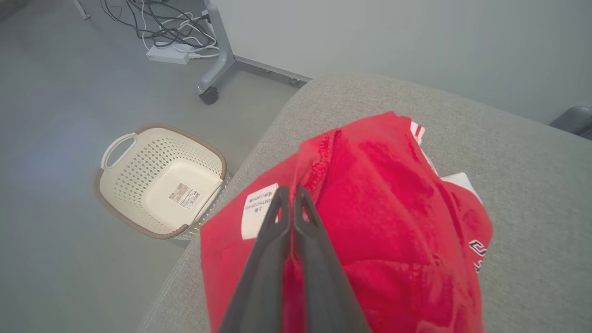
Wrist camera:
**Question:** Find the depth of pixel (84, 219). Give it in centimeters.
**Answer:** About 66.7 cm.

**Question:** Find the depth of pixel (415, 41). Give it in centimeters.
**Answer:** About 48.5 cm.

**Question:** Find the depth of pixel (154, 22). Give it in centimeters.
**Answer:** About 115.8 cm.

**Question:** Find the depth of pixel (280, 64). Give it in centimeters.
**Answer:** About 72.2 cm.

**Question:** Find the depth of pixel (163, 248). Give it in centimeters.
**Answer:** About 59.6 cm.

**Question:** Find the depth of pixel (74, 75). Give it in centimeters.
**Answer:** About 98.0 cm.

